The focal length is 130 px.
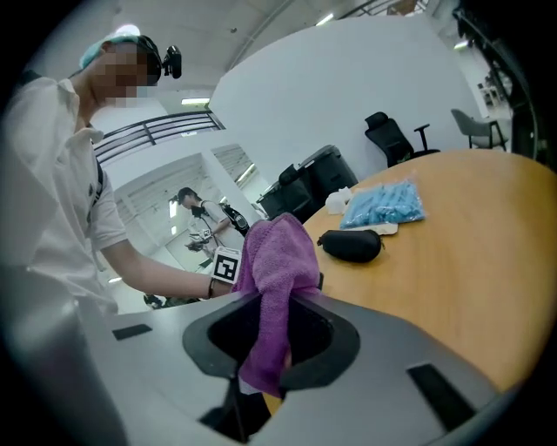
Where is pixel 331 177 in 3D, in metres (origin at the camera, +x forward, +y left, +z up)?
(1.376, -0.637, 0.552)

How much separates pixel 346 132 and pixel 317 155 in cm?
79.7

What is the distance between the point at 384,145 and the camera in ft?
3.890

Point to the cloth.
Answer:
(273, 260)

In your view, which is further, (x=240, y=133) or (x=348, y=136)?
(x=240, y=133)

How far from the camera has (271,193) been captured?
186.2cm

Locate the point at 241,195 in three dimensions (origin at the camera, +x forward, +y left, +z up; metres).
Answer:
(2.277, 0.603, 0.541)

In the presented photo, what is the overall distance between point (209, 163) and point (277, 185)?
1338 mm

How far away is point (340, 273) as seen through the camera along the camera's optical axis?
29.0 centimetres

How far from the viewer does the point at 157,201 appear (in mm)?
2465

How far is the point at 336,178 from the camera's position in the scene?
4.464 ft

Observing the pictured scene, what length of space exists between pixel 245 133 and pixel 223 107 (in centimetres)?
85.8

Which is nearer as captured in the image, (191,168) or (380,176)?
(380,176)

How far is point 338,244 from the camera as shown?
0.307 meters

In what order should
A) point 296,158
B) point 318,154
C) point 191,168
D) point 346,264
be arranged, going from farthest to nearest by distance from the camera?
1. point 191,168
2. point 296,158
3. point 318,154
4. point 346,264

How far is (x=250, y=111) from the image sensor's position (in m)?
1.951

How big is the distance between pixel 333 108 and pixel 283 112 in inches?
31.45

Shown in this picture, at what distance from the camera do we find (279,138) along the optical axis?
80.32 inches
